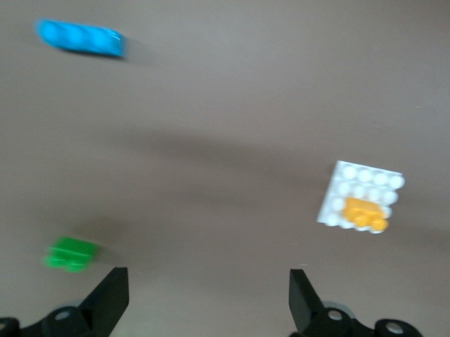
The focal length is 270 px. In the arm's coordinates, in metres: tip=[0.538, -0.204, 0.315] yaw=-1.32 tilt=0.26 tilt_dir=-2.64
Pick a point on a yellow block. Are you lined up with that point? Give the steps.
Yellow block: pixel (363, 213)
Spot straight below the gripper: (208, 144)
Error right in the image: about 0.273 m
Error up in the image: about -0.127 m
Image right, in the arm's axes = (cos(yaw), sin(yaw)) = (cos(-1.32), sin(-1.32)) = (0.248, -0.969)
Image up, in the arm's axes = (-sin(yaw), cos(yaw)) = (0.969, 0.248)
Move = error right * image right + error up * image up = 0.273 * (0.248, -0.969) + (-0.127) * (0.969, 0.248) = (-0.055, -0.296) m
New position = tip + move = (0.538, -0.204) + (-0.055, -0.296) = (0.483, -0.500) m
Distance to move = sqrt((-0.055)^2 + (-0.296)^2) = 0.301 m
Lined up (within 0.02 m)? 0.301 >= 0.02, so no
